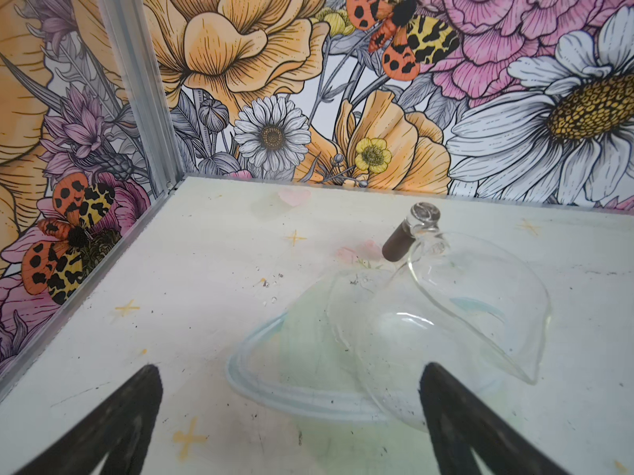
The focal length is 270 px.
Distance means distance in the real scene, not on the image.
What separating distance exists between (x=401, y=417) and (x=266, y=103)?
0.405m

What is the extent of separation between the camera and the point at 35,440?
0.174m

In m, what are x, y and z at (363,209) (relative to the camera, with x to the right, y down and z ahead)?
(0.067, -0.040, 0.405)

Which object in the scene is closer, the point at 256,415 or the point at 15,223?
the point at 256,415

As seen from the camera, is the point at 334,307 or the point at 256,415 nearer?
the point at 256,415

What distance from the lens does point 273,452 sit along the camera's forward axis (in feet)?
0.615

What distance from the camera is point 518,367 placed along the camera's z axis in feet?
0.823

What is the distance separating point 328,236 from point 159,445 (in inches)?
10.03

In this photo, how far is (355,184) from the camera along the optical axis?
484 mm

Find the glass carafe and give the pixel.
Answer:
(395, 329)

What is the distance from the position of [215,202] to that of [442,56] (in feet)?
1.195

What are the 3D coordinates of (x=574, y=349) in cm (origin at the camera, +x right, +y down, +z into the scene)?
(23.2, 9.4, 27.0)

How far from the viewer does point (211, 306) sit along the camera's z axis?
265mm

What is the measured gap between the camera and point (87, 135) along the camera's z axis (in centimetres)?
30.7

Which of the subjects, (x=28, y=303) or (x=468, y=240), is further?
(x=468, y=240)

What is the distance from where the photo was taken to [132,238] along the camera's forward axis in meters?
0.336

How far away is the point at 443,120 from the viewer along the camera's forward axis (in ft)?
1.346

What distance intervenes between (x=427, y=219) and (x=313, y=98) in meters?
0.278
